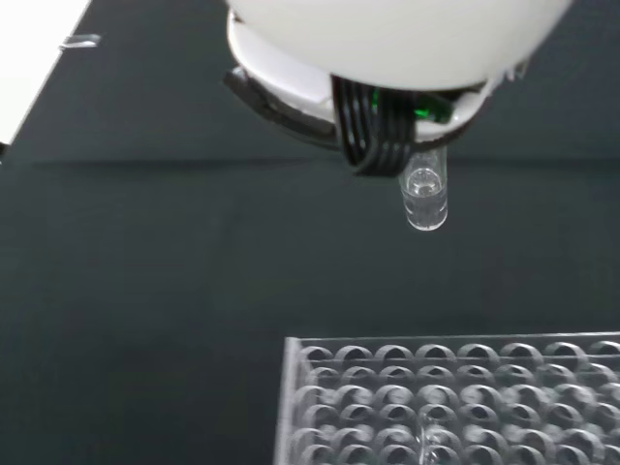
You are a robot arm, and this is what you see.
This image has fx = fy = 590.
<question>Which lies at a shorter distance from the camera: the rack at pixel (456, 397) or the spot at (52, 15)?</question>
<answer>The rack at pixel (456, 397)</answer>
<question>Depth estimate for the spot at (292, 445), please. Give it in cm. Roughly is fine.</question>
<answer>Approximately 34 centimeters</answer>
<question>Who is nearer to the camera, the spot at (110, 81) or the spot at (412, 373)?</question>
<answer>The spot at (412, 373)</answer>
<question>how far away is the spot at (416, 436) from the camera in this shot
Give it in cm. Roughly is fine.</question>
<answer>Approximately 38 centimeters</answer>
